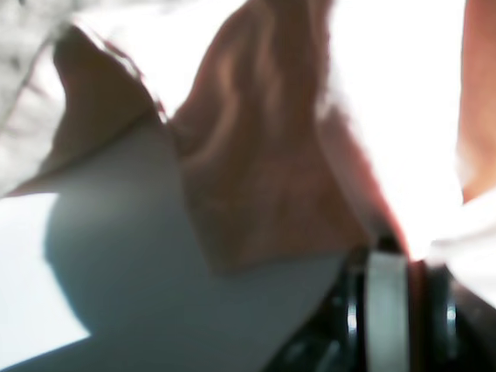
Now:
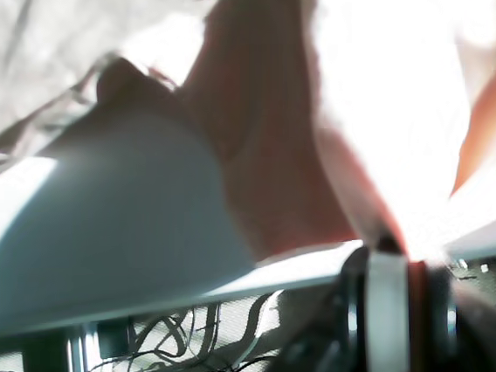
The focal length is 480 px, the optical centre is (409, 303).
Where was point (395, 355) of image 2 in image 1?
moved
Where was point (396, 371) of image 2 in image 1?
moved
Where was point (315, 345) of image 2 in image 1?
on the gripper
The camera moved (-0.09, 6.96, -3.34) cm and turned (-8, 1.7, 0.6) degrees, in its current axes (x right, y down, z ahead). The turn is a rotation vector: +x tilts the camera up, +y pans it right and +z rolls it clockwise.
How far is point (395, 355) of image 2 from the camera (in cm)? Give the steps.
Same point in image 1: it moved, so can't triangulate
Depth by eye ≈ 9.6 cm
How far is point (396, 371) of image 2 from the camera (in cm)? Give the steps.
Same point in image 1: it moved, so can't triangulate
Depth by eye ≈ 9.6 cm
